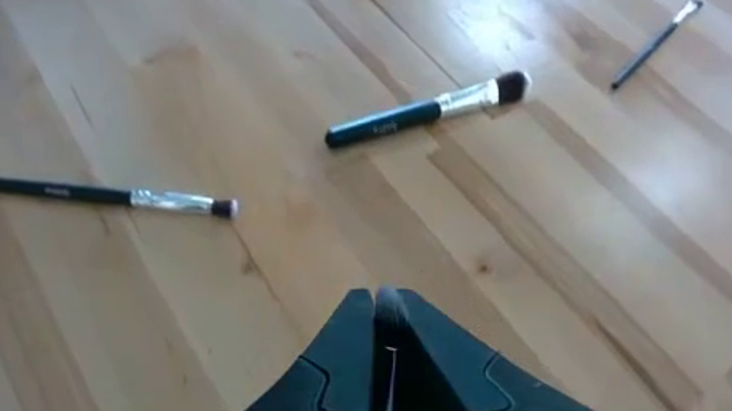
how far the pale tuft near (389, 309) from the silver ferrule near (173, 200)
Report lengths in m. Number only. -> 0.197
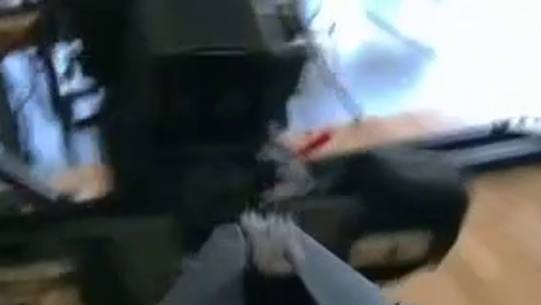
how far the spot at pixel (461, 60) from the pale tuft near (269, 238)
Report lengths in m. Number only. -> 3.329
